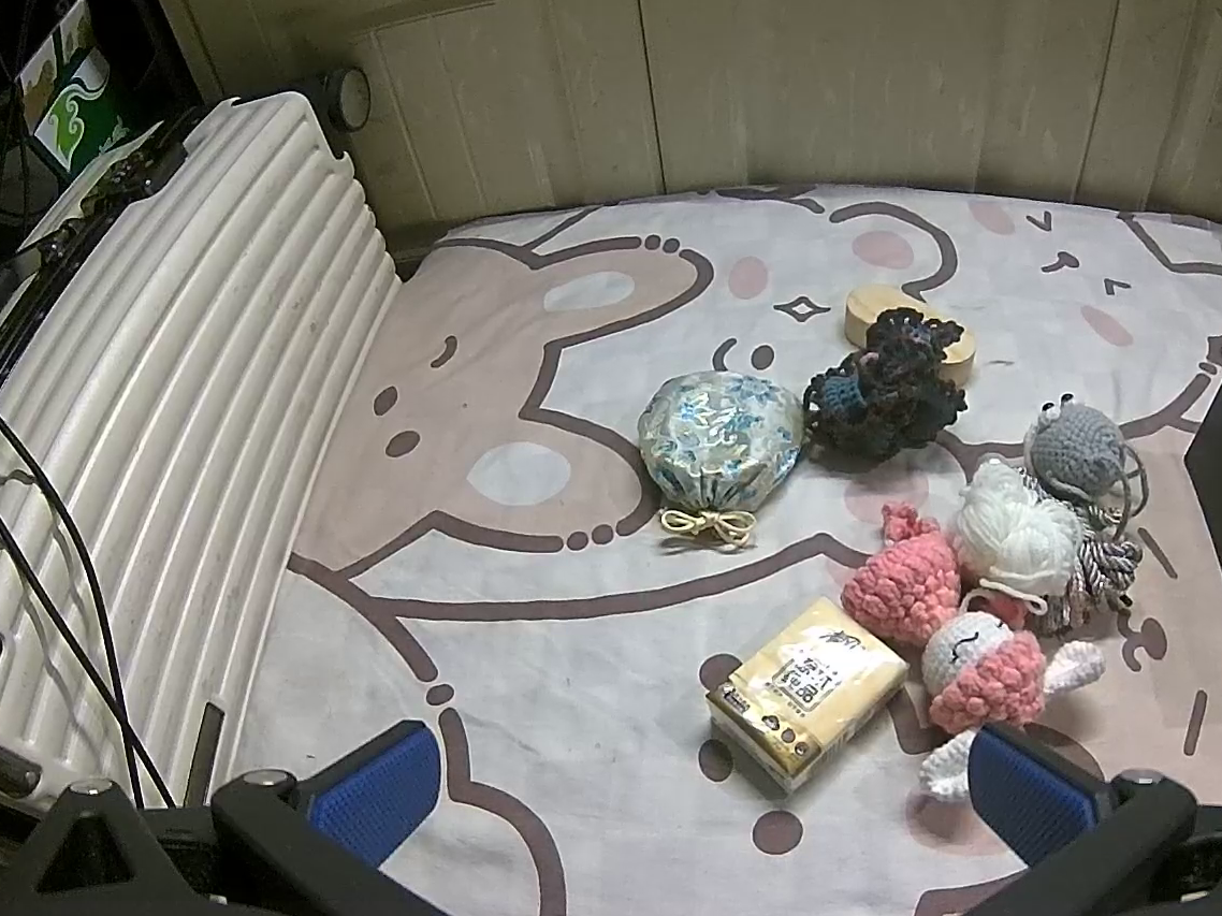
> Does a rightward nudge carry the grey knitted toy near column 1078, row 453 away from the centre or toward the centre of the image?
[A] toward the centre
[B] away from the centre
B
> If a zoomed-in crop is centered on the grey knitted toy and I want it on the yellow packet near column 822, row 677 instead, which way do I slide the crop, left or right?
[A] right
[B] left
B
